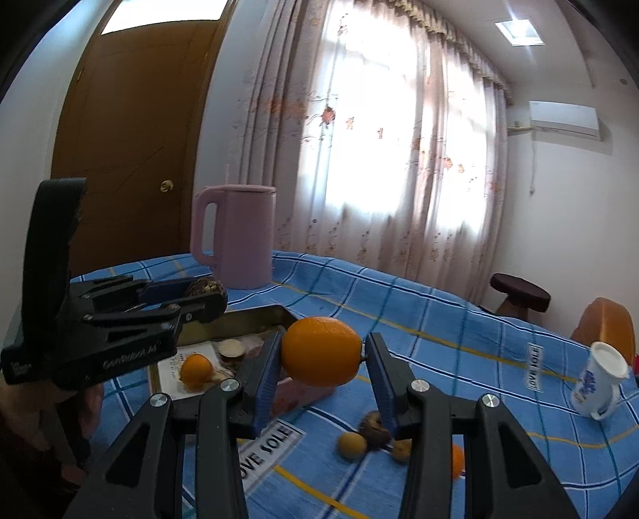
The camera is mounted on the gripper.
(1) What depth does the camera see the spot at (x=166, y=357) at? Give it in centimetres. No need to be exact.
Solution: 11 centimetres.
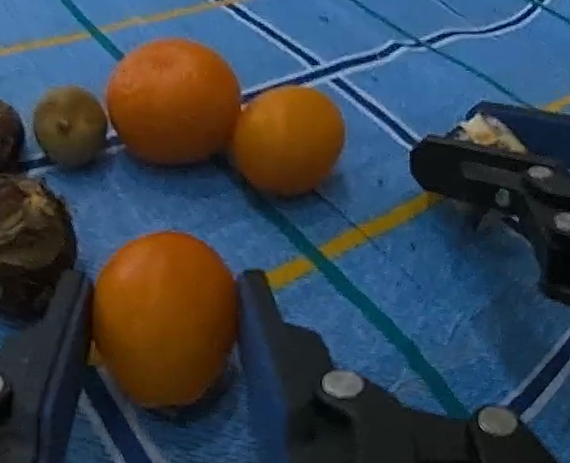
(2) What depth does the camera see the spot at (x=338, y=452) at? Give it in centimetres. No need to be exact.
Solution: 7 centimetres.
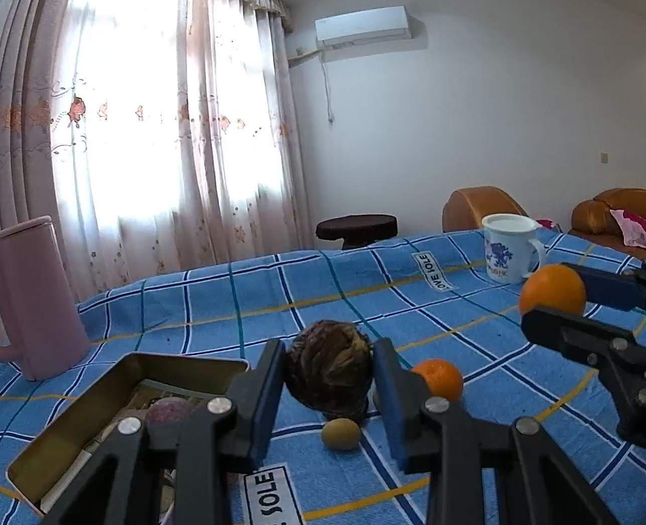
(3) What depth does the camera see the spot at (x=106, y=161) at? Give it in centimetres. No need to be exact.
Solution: 92 centimetres.
